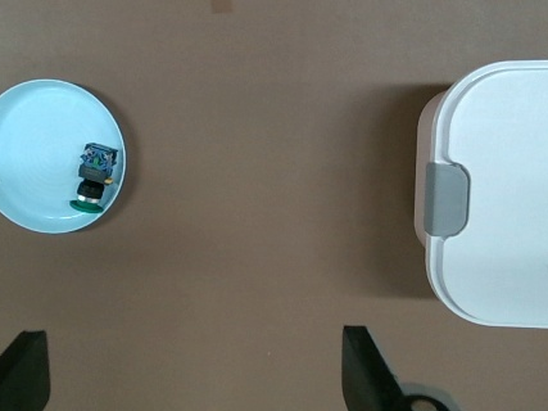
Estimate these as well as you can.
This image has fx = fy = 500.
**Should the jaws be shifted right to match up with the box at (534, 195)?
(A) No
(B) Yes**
(B)

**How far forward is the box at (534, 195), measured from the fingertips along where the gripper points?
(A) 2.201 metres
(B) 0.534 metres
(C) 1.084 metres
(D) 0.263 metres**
(D)

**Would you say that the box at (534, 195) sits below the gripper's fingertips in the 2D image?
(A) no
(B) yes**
(A)

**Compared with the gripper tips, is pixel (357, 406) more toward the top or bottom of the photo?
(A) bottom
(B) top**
(A)

